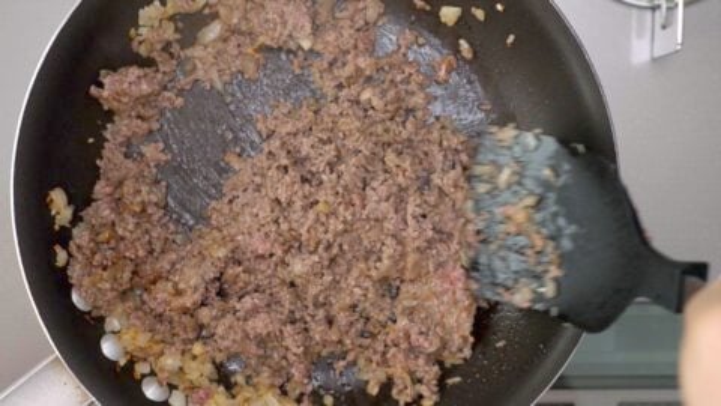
The distance from the camera to the black spatula seen at [565, 235] is 22.3 inches.
The estimated width of the black spatula seen at [565, 235] is 3.1 inches.
